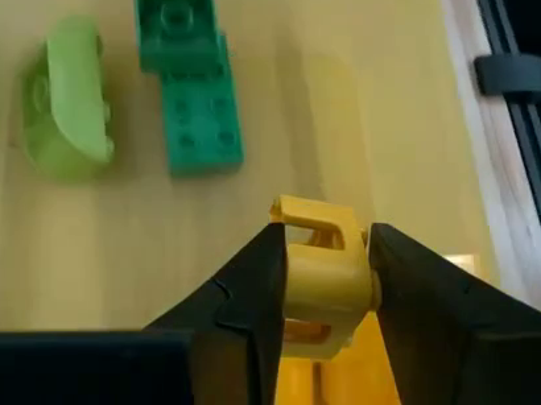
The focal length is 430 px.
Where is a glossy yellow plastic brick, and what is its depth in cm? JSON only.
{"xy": [317, 276], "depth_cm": 8.9}
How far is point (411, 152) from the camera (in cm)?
23.0
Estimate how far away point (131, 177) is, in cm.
18.8
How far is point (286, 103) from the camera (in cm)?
21.9
